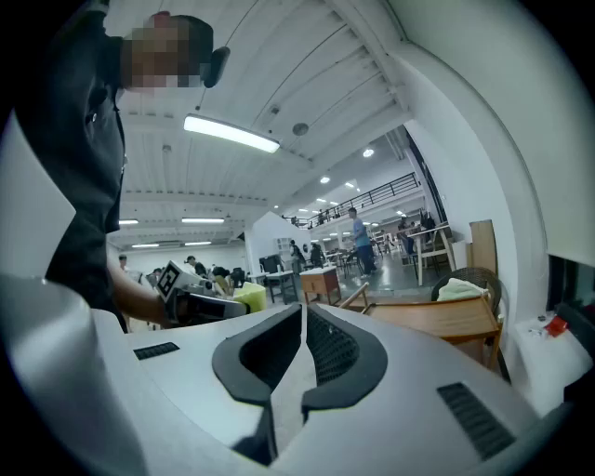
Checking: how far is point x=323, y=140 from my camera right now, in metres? 2.095 metres
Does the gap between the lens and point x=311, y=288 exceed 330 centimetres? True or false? false
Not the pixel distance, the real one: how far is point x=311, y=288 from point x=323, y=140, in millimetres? 2583 millimetres
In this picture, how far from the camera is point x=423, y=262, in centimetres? 227.8 centimetres
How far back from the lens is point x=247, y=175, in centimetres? 258.6 centimetres
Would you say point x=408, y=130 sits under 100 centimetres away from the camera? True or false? false
